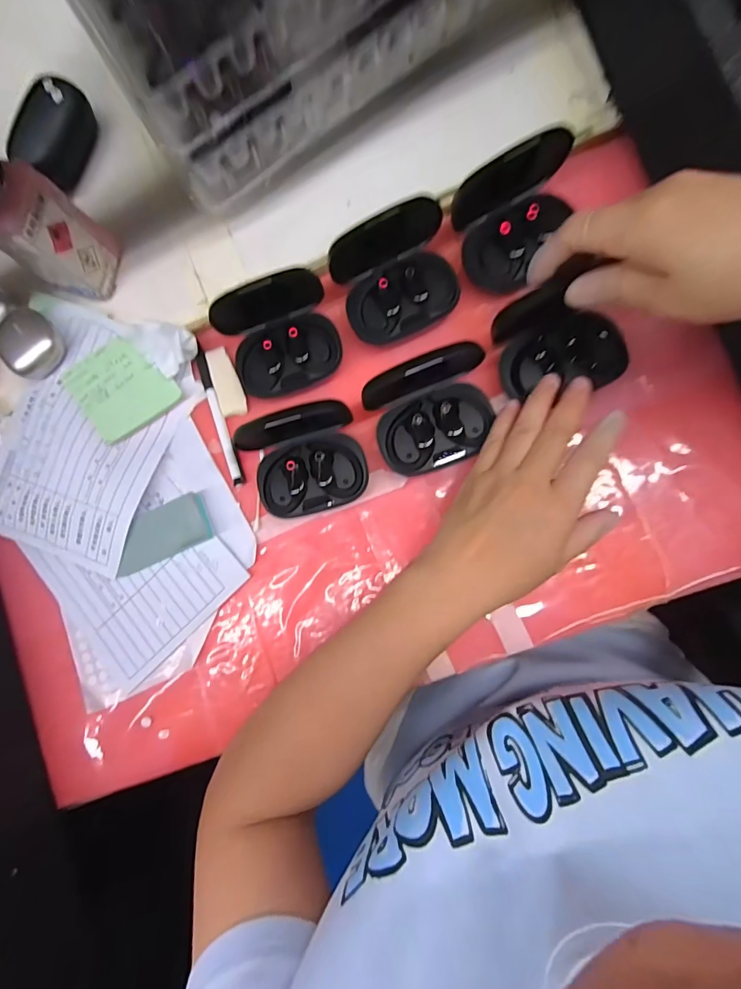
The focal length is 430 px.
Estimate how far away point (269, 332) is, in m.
0.307
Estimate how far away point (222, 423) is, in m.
0.369
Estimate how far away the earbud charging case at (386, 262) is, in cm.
32.6
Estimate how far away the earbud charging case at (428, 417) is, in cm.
31.8
